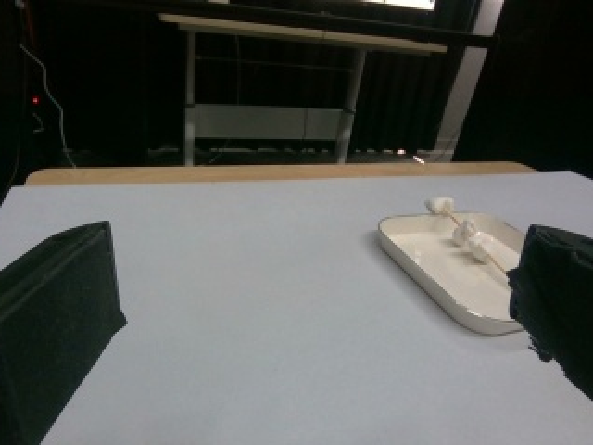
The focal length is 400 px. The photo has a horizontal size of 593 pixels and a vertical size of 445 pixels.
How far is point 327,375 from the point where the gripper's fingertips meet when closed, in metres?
0.151

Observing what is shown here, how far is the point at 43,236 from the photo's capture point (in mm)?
318

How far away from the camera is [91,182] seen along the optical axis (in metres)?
0.455

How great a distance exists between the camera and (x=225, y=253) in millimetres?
335

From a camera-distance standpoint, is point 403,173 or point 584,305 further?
point 403,173

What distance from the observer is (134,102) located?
1.566m

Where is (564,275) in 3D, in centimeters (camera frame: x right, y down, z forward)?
(4.9, 1.0, 7.5)

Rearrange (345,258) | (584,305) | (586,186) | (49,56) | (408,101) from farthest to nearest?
(408,101) → (49,56) → (586,186) → (345,258) → (584,305)

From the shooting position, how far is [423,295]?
1.060 ft

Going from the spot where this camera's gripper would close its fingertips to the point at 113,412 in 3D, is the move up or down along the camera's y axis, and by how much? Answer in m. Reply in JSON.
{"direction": "down", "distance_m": 0.088}

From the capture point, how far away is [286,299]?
0.294 m

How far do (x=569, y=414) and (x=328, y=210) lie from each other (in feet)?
0.858

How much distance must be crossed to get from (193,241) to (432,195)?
12.35 inches

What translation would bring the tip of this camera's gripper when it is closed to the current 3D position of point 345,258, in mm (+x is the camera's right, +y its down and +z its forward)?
(39, 24, 241)

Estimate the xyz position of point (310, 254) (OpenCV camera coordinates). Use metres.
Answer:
(0.012, 0.028, 0.352)

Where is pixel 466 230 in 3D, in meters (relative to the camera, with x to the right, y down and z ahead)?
(0.160, 0.008, 0.388)

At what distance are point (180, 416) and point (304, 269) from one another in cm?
15.7

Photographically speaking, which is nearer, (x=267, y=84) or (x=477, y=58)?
(x=267, y=84)

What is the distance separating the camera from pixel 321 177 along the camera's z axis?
57.0 cm

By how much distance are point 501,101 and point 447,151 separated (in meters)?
1.414

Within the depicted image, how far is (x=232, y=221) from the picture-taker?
38.6 centimetres

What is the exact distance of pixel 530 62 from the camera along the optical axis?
1239 millimetres

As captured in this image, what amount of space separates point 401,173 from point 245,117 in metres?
1.302

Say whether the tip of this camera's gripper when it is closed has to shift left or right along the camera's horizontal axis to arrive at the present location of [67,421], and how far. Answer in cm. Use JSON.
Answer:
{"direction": "left", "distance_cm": 11.5}

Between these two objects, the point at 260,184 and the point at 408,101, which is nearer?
the point at 260,184

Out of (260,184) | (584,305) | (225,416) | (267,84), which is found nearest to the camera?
(584,305)
